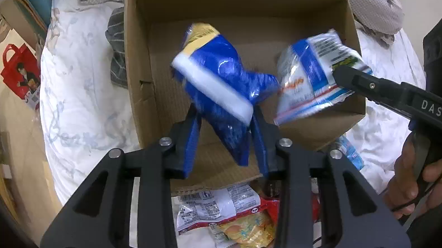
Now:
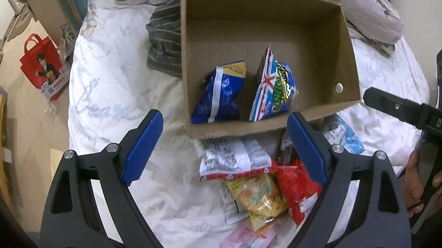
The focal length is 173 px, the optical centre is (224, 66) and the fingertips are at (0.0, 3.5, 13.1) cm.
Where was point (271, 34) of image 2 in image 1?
[259, 33]
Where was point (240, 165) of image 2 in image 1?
[223, 212]
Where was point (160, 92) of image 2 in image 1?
[128, 116]
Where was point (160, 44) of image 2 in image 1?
[121, 56]
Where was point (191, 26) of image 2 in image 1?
[156, 30]
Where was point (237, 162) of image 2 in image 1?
[219, 211]
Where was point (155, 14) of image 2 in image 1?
[112, 19]
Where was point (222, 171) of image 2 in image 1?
[203, 221]
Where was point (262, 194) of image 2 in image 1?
[252, 226]
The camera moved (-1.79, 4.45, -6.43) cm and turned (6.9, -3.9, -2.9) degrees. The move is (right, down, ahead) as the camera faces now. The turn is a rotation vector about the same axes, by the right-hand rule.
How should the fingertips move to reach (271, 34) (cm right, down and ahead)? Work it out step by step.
Same point in image 1: (259, 33)
Lens distortion: small
With the camera's turn undone = (259, 33) rotated by (-6.9, 3.9, 2.9) degrees = (272, 56)
Disparity in y = 56 - 34 = 22 px
Pixels from centre = 56 - 66 = -10 px
Depth = (focal length * move down - pixels from centre * move ahead) / disparity = (173 * 4.45 - (-10) * (-6.43)) / 22 = (769.85 - 64.3) / 22 = 705.55 / 22 = 32.1 cm
Right of the camera ≈ 9.1 cm
Down from the camera ≈ -6.1 cm
From the fingertips = (right, down, depth) - fingertips = (9.1, -6.1, 32.1) - (0.0, 3.5, 13.1) = (9.1, -9.6, 19.0) cm
Would the fingertips close on that exact spot? no
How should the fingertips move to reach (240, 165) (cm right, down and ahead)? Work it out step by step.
Same point in image 1: (223, 212)
Lens distortion: too large to triangulate
Depth by eye ≈ 16.6 cm
Right of the camera ≈ 1.7 cm
Down from the camera ≈ 10.8 cm
From the fingertips = (right, down, depth) - fingertips = (1.7, 10.8, 16.6) - (0.0, 3.5, 13.1) = (1.7, 7.3, 3.5) cm
Would the fingertips close on that exact spot? no
